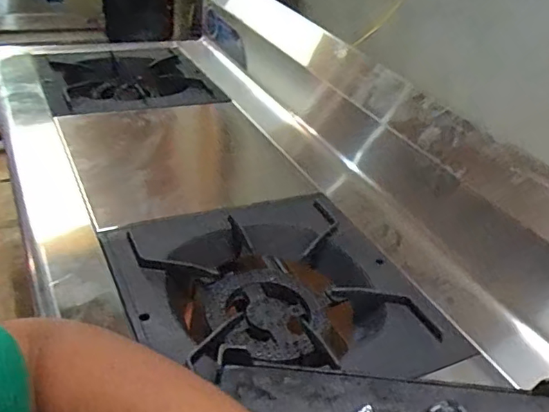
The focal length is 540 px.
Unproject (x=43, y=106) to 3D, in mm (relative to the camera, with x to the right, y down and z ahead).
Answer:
(-363, -156, 851)

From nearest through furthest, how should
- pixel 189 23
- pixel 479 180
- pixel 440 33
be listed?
pixel 479 180
pixel 440 33
pixel 189 23

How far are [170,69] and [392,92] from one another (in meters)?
0.47

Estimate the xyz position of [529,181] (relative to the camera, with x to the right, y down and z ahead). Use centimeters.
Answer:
(26.8, -2.6, 57.0)

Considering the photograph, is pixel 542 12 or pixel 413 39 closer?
pixel 542 12

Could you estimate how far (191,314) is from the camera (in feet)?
1.94

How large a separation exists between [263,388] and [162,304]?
0.461 feet

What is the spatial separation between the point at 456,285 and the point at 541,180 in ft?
0.48

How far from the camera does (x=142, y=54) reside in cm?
107.5

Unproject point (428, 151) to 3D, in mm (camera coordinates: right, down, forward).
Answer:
(188, -67, 664)

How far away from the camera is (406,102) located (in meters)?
0.72

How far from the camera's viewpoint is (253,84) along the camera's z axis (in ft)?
3.49

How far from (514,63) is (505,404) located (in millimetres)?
1195

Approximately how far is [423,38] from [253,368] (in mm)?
1297

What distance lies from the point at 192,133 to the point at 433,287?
17.18 inches

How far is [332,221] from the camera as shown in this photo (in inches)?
26.24

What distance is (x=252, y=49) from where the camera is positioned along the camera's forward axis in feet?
3.43

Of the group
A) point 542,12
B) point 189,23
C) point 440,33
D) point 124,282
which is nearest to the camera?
point 124,282

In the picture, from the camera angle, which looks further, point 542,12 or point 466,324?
point 542,12

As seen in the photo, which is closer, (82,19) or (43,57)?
(43,57)

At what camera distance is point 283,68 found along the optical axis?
981 millimetres

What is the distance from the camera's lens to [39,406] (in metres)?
0.35

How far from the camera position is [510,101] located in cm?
143.6
